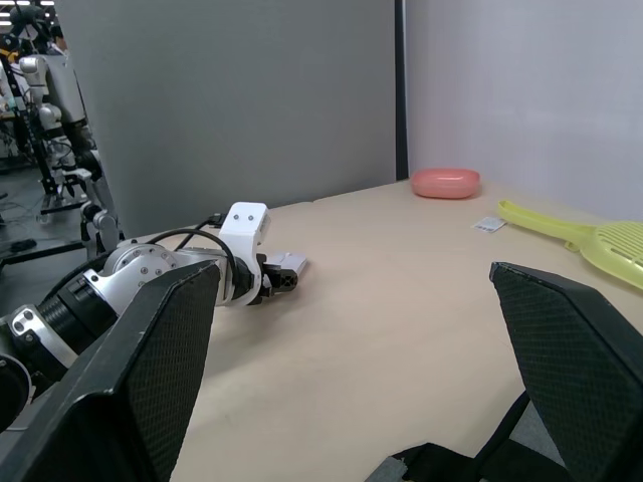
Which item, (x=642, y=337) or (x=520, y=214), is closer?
(x=642, y=337)

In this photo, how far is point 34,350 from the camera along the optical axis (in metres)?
0.294

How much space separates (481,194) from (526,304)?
2.603 feet

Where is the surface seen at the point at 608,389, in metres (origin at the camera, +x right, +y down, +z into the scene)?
(0.046, 0.024, 0.062)

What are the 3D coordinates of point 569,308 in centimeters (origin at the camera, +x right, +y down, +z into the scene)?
(4.6, 1.3, 7.2)

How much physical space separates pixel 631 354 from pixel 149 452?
0.078 meters

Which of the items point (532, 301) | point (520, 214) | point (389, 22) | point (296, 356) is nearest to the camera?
point (532, 301)

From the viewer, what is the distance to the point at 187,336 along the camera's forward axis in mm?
79

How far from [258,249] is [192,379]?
1.872ft

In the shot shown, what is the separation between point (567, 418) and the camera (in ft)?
0.237

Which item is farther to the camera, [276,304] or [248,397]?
[276,304]

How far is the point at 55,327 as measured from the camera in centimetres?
30.1

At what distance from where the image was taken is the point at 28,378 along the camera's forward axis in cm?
28.5

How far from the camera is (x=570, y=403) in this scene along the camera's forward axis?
2.82 inches

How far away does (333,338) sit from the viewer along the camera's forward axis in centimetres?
42.7

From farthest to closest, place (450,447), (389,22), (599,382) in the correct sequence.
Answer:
1. (389,22)
2. (450,447)
3. (599,382)

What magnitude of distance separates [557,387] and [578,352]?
0.011 m

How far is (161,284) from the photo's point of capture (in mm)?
82

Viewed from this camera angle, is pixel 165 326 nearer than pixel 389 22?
Yes

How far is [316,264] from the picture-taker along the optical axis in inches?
23.06

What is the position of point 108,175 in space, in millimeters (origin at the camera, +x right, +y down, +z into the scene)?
(-422, -123, 778)

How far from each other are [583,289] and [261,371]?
0.351 m
